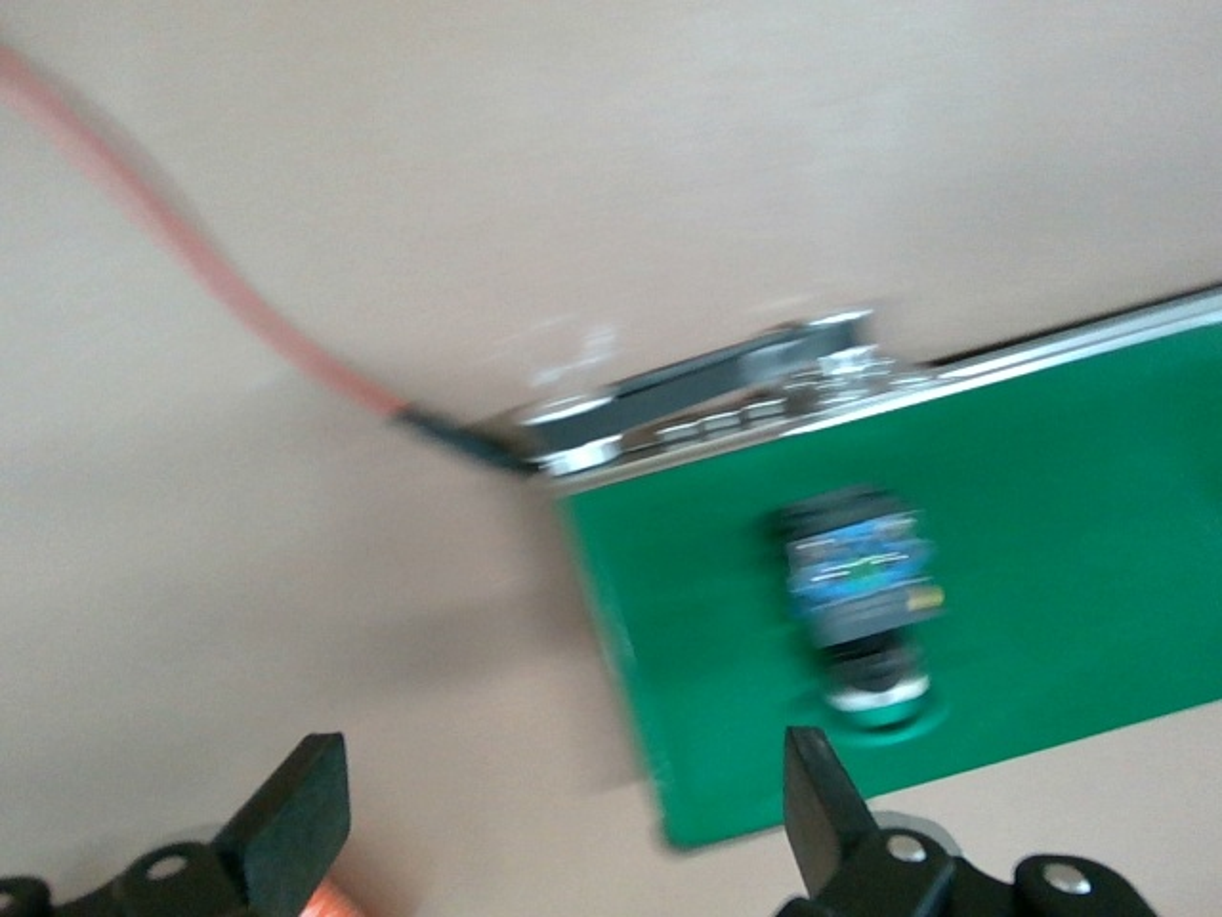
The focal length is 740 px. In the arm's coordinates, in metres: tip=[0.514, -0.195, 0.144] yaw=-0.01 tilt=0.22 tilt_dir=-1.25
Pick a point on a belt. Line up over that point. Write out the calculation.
Belt: pixel (1070, 556)
Where the gripper would land: (563, 508)
Offset right in the image ≈ 0.175 m
Offset up in the image ≈ -0.001 m
Image right, in the arm's axes = (cos(yaw), sin(yaw)) = (cos(-0.01), sin(-0.01)) = (1.000, -0.010)
Image up, in the arm's axes = (-sin(yaw), cos(yaw)) = (0.010, 1.000)
Move = offset right × image right + offset up × image up = 0.175 × (1.000, -0.010) + (-0.001) × (0.010, 1.000) = (0.175, -0.003) m
Goal = tip + move = (0.514, -0.195) + (0.175, -0.003) = (0.689, -0.198) m
Distance to move = √(0.175² + (-0.003)²) = 0.175 m
Lined up before moving (within 0.02 m)? 0.175 ≥ 0.02, so no
